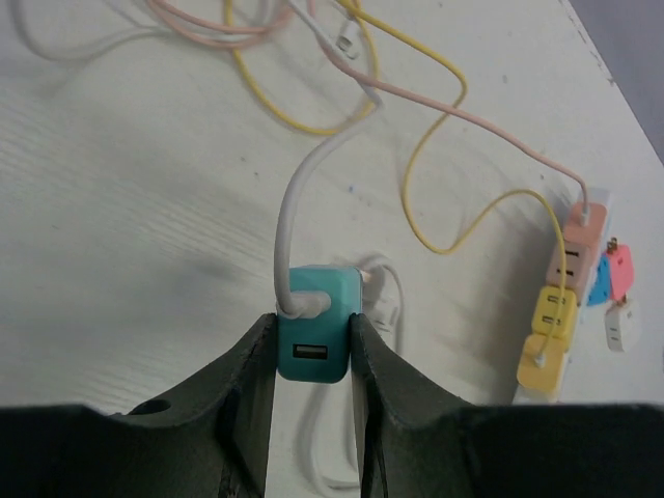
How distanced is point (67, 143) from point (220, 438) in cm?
17.4

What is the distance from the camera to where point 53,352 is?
179 mm

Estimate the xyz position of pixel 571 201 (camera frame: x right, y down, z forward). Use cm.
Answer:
(26.1, -5.7, 45.0)

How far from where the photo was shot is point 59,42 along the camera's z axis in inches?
7.07

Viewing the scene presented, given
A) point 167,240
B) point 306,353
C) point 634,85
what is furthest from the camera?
point 634,85

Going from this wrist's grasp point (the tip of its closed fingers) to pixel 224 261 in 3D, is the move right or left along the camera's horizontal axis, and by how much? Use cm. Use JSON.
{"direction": "left", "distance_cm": 5.5}

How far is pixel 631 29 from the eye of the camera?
475 mm

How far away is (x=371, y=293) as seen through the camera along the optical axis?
0.283 meters

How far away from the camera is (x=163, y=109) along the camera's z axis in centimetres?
20.5

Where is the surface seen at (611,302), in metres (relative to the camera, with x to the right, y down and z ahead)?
(0.348, 0.064, 0.511)

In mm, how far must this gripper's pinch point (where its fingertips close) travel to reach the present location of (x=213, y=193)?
110

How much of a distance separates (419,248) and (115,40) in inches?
9.07

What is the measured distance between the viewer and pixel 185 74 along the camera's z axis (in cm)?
21.1

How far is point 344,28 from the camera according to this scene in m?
0.270

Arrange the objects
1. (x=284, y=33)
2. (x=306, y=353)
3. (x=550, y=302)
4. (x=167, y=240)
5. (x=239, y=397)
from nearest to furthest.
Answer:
(x=239, y=397) < (x=306, y=353) < (x=167, y=240) < (x=284, y=33) < (x=550, y=302)

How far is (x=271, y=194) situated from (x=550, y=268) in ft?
0.800

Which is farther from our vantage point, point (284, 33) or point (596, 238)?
point (596, 238)

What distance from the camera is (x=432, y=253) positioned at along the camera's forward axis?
1.052 ft

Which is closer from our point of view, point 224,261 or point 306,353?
point 306,353

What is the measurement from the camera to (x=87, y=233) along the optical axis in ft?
0.611

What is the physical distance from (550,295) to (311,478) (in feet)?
0.744

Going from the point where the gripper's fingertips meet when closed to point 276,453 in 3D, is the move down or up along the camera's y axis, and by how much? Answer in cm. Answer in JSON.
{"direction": "down", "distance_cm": 9.7}

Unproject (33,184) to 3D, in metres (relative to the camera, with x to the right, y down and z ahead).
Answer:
(-0.133, -0.030, 0.175)

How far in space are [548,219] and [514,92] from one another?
135 millimetres

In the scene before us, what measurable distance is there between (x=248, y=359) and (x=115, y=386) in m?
0.132

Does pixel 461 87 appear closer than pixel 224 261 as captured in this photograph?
No

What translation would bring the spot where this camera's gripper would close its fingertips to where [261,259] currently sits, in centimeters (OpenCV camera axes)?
(-3.7, -2.0, 8.9)
